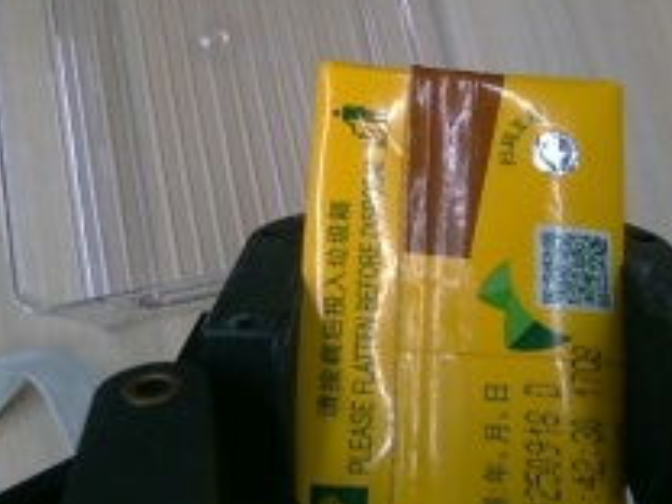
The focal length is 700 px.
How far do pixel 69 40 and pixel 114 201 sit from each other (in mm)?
84

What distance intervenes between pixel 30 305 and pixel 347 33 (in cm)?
19.3

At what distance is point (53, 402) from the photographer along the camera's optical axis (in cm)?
25.1

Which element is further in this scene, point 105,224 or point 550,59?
point 550,59

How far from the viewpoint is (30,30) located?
0.339 metres

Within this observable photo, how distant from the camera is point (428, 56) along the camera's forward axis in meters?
0.343

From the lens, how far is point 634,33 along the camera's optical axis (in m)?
0.350

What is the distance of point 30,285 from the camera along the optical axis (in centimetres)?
31.8

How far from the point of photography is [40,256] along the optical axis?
32.0 cm

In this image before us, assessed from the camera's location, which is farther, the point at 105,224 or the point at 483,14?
the point at 483,14

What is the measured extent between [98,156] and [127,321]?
7.8cm

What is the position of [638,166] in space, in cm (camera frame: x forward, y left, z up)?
(33.7, -15.0, 4.2)

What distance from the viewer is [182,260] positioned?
321mm

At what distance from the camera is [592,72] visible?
0.345 m

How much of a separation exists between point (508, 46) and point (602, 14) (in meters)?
0.055

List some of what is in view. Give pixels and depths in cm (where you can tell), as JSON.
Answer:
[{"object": "yellow drink carton", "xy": [466, 315]}, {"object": "tray", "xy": [182, 72], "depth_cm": 33.8}]

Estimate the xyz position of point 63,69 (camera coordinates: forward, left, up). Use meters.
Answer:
(0.336, 0.128, 0.087)
